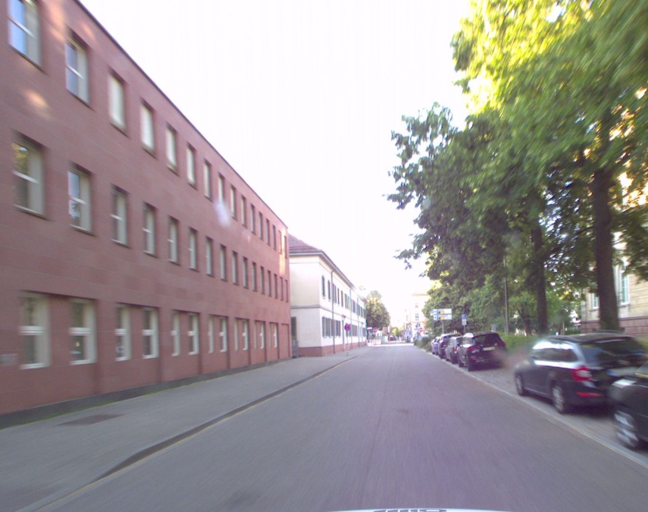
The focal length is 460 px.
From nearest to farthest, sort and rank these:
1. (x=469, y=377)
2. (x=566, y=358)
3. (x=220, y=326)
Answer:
1. (x=566, y=358)
2. (x=469, y=377)
3. (x=220, y=326)

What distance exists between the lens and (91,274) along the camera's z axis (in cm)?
1204

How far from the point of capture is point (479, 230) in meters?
12.6

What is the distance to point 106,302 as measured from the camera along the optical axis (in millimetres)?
12480

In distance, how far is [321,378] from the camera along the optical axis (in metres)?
18.4

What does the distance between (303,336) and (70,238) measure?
87.8ft

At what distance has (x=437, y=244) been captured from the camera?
18.8 meters

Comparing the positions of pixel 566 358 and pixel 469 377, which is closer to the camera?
pixel 566 358

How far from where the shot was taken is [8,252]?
974 cm

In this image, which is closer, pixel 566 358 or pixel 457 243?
pixel 566 358

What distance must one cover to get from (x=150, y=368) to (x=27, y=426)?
5133mm

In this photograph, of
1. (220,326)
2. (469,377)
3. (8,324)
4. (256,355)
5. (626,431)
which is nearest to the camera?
(626,431)

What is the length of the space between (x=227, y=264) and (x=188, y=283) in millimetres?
4258

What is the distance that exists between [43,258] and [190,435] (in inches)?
202

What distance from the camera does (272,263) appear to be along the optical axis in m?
29.1

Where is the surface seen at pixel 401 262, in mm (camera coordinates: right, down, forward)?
(3259, 293, 18694)

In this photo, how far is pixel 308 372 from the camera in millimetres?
20143

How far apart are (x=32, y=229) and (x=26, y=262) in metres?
0.69

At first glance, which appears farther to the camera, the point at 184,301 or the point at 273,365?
the point at 273,365

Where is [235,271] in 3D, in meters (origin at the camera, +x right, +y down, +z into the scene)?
(-3.91, 0.85, 22.73)

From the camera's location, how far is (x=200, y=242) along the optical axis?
61.1 feet

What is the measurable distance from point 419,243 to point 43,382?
12.4m

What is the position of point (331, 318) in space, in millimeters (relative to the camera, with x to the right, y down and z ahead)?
(920, 5804, 42862)
